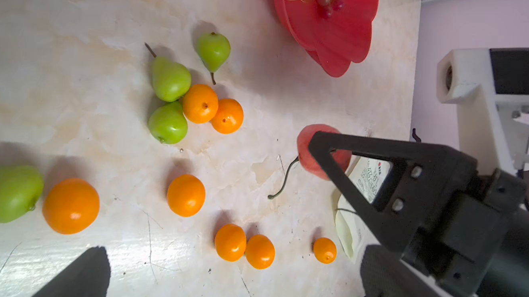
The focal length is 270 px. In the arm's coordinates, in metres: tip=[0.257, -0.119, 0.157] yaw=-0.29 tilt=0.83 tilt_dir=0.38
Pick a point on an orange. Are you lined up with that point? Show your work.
Orange: pixel (73, 204)
Where the gripper would land if lowered vertically: (103, 183)
Gap right in the picture ≈ -0.026 m
Gap up in the picture ≈ -0.003 m
Picture right, in the arm's axes = (cos(yaw), sin(yaw)) = (cos(-0.29), sin(-0.29)) = (0.958, -0.286)
Picture up, in the arm's axes = (-sin(yaw), cos(yaw)) = (0.286, 0.958)
Move = gap right × picture right + gap up × picture up = -0.026 × (0.958, -0.286) + (-0.003) × (0.286, 0.958) = (-0.026, 0.005) m
New position = tip + move = (0.257, -0.119) + (-0.026, 0.005) = (0.231, -0.114) m
Length of the move = √((-0.026)² + 0.005²) = 0.026 m
Lined up (within 0.02 m)? 0.026 ≥ 0.02, so no
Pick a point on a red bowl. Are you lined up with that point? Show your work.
Red bowl: pixel (334, 39)
Where the gripper would land if lowered vertically: (103, 183)
Gap right in the picture ≈ 0.306 m
Gap up in the picture ≈ 0.150 m
Picture right, in the arm's axes = (cos(yaw), sin(yaw)) = (cos(-0.29), sin(-0.29)) = (0.958, -0.286)
Picture up, in the arm's axes = (-sin(yaw), cos(yaw)) = (0.286, 0.958)
Move = gap right × picture right + gap up × picture up = 0.306 × (0.958, -0.286) + 0.150 × (0.286, 0.958) = (0.336, 0.056) m
New position = tip + move = (0.257, -0.119) + (0.336, 0.056) = (0.593, -0.063) m
Length of the move = √(0.336² + 0.056²) = 0.341 m
Lined up (within 0.02 m)? 0.341 ≥ 0.02, so no
